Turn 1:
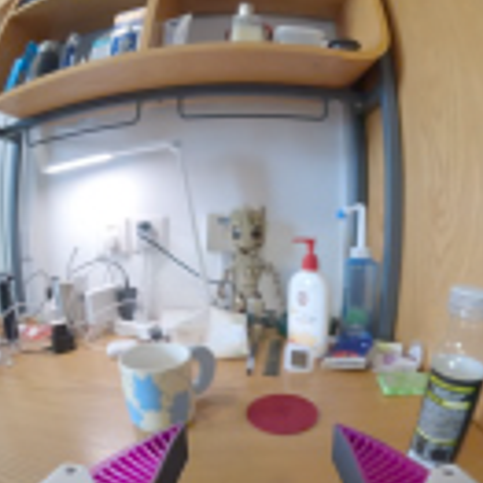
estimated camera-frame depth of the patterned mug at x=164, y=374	29.9 centimeters
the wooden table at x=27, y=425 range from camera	28.5 centimeters
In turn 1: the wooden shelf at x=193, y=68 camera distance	53.1 centimeters
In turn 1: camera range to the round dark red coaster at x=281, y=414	34.2 centimeters
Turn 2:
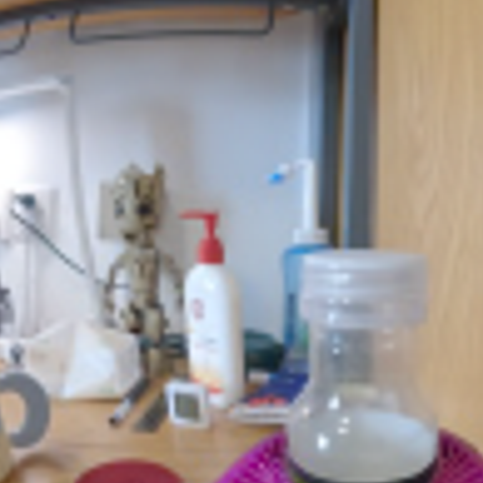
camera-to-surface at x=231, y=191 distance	67.5 centimeters
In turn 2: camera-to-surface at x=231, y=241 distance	68.0 centimeters
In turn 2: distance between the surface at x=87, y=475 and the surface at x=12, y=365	28.3 centimeters
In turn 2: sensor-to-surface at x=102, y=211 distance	62.4 centimeters
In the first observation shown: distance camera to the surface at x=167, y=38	51.6 centimeters
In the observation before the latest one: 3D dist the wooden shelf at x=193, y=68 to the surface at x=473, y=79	46.0 centimeters
